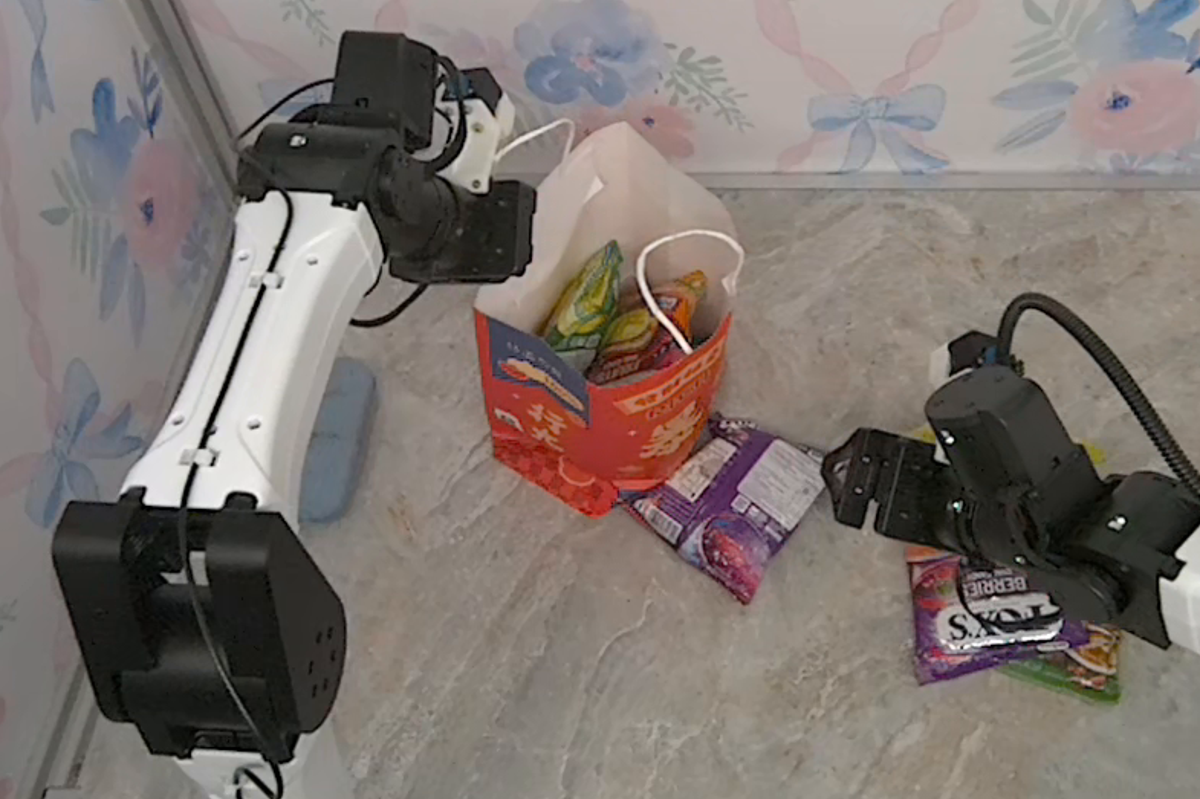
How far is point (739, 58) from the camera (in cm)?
115.0
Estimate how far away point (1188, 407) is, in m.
1.056
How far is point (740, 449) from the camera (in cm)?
97.0
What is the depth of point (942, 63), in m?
1.153
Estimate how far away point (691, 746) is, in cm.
86.0
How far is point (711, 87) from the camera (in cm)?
118.1
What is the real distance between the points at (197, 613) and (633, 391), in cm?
35.5
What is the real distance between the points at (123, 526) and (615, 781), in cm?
48.8
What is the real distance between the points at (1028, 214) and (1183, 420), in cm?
28.3
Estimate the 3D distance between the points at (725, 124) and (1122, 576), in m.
0.742
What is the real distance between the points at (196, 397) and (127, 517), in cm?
6.2
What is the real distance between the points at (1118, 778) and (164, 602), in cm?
67.3
